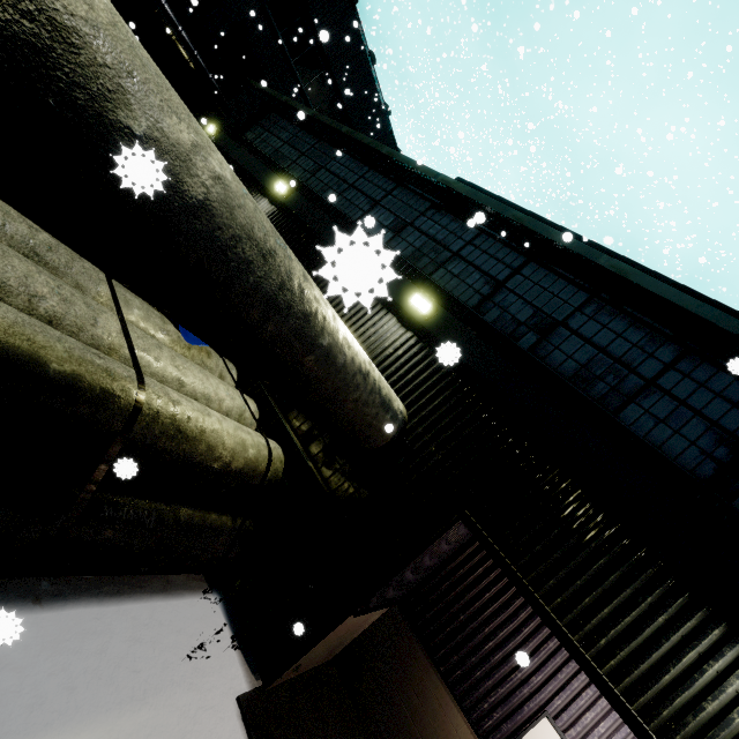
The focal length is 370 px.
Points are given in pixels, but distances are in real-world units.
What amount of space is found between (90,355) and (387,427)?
10.2ft

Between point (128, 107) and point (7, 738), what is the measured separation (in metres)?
4.26

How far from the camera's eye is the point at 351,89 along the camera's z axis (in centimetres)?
2045

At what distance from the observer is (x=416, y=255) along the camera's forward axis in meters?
7.51

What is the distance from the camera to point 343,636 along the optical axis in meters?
5.65

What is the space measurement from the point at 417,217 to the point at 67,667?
8432mm

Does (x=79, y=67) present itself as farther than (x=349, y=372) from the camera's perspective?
No

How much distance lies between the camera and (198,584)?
17.1 feet

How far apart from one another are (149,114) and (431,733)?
797cm

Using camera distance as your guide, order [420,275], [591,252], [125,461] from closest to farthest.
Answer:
[125,461]
[591,252]
[420,275]

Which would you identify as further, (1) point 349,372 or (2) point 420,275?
(2) point 420,275

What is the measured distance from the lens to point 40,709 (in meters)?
2.93

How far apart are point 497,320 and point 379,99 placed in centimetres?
2157

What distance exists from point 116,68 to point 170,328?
15.6 ft

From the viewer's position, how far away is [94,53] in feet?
5.09

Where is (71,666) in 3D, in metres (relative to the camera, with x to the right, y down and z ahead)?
(-2.66, 2.65, 3.29)

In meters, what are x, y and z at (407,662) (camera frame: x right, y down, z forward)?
(0.62, 4.81, 6.07)

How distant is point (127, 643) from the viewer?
384cm

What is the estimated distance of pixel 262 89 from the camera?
524 inches

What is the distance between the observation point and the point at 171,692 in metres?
3.87

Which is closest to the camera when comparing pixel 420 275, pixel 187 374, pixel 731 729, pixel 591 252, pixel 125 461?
pixel 125 461

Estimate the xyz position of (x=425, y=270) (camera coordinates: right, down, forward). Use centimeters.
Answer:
(110, -194, 725)

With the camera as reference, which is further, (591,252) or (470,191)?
(470,191)
